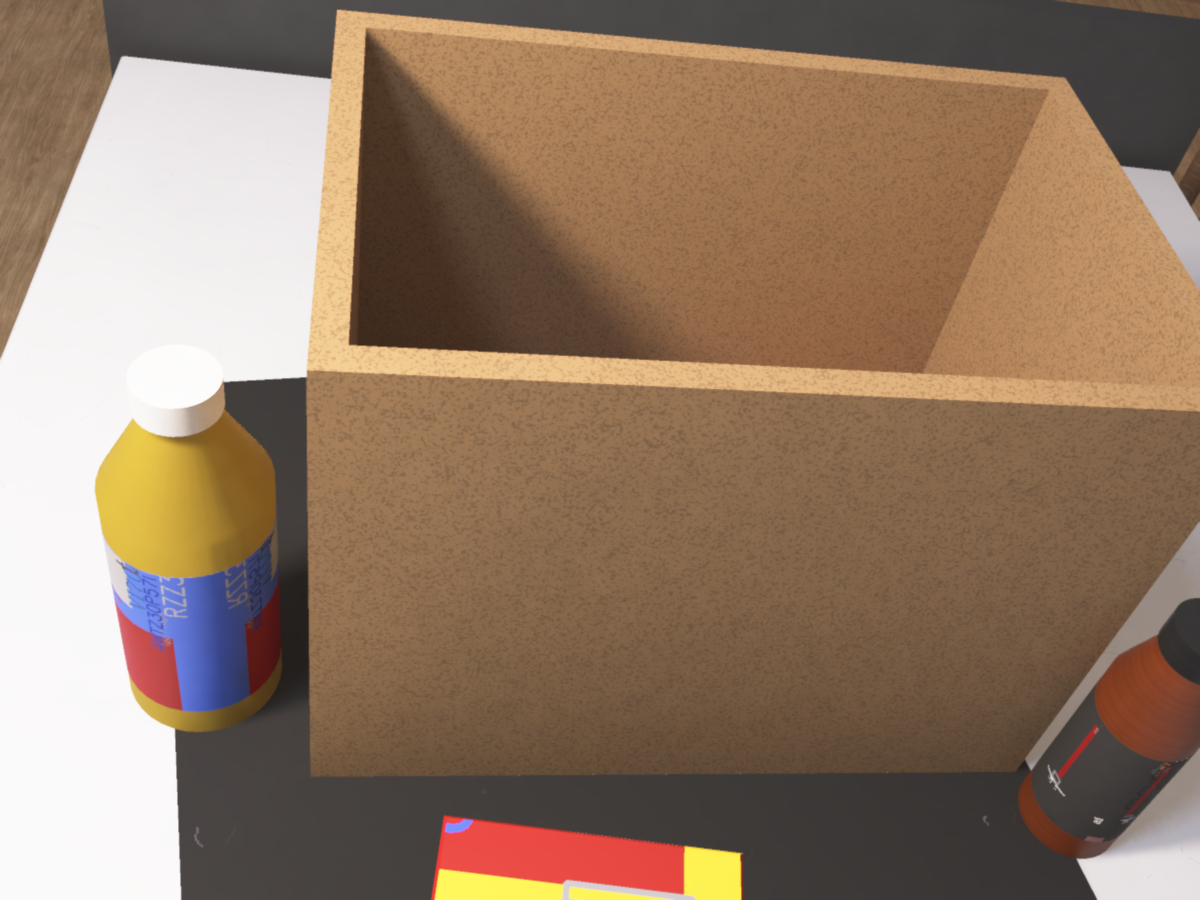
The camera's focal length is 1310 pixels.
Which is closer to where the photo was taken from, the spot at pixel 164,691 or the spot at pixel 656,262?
The spot at pixel 164,691
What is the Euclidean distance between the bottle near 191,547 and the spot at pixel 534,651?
124 millimetres
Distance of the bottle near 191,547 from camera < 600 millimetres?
Yes
